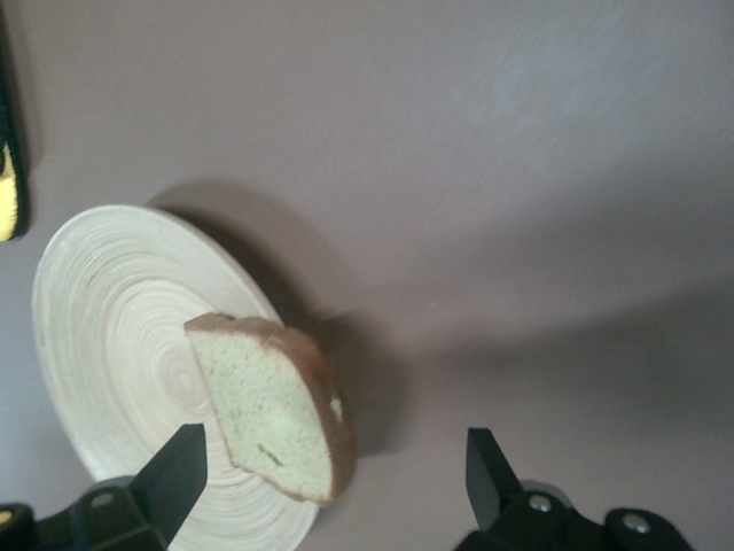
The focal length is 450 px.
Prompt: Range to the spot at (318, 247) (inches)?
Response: 11.3 in

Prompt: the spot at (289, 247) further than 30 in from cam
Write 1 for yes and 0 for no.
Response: 0

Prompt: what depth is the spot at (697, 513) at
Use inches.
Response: 8.9 in

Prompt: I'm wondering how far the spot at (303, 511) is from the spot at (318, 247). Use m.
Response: 0.185 m

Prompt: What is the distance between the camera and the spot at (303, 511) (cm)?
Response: 30.9 cm

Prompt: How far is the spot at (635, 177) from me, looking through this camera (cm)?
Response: 20.0 cm

